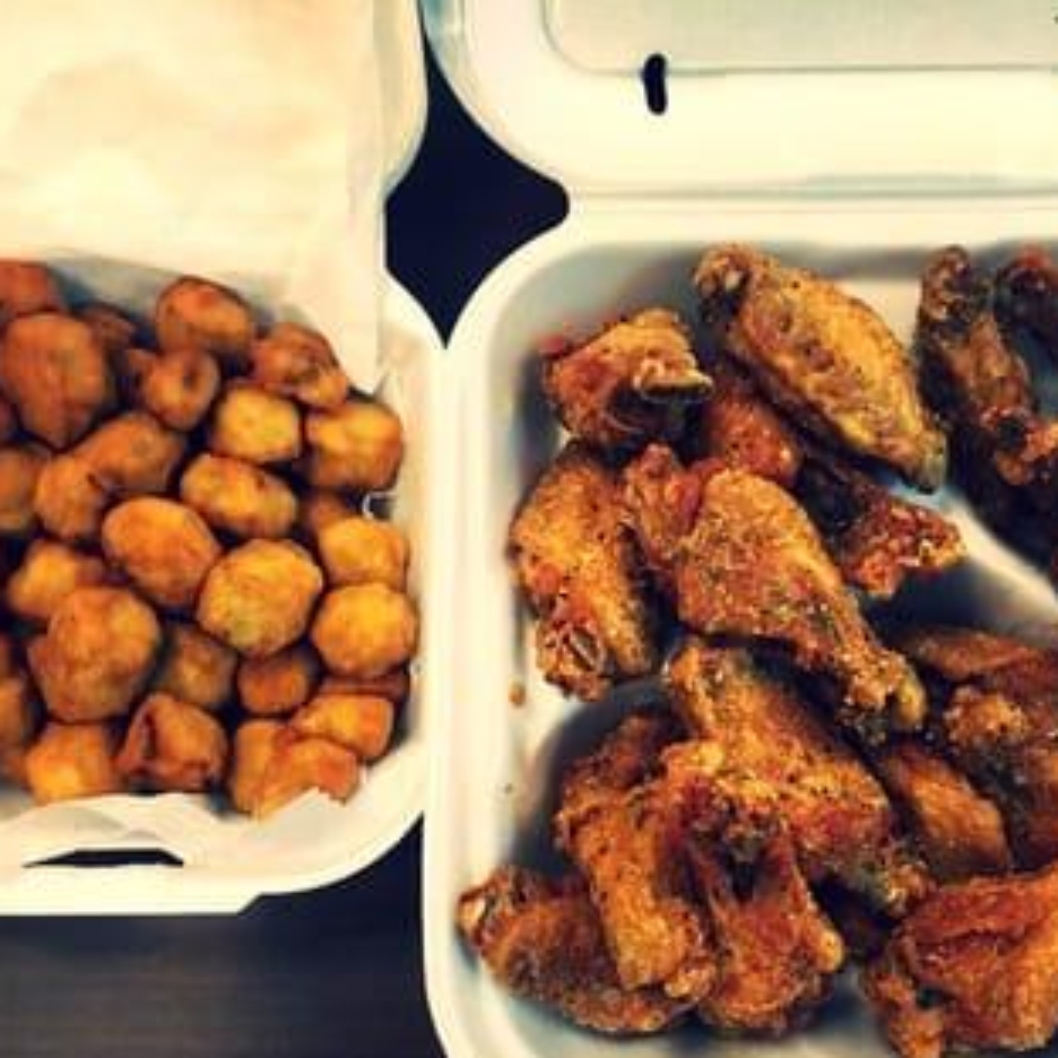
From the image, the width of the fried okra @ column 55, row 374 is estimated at 2.4 cm.
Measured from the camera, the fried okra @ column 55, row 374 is 54.6 cm away.
